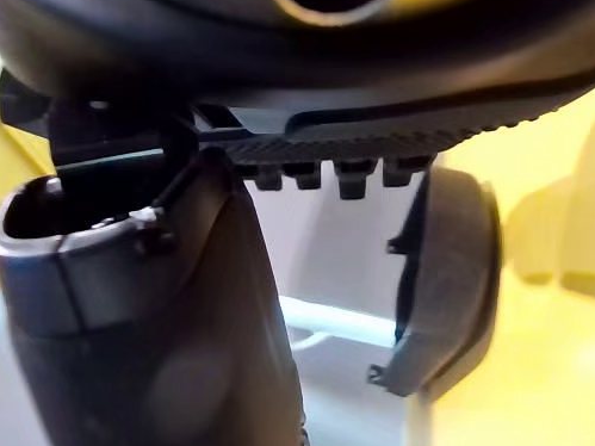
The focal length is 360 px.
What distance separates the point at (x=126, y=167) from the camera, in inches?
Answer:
2.4 in
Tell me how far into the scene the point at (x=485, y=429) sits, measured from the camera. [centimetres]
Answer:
17.2 cm
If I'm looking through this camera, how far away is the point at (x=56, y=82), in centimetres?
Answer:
6.3 cm
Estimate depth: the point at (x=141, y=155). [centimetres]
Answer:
6.1 cm
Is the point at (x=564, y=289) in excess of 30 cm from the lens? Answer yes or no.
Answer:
no
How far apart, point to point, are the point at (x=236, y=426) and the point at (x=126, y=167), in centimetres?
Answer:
5.2 cm
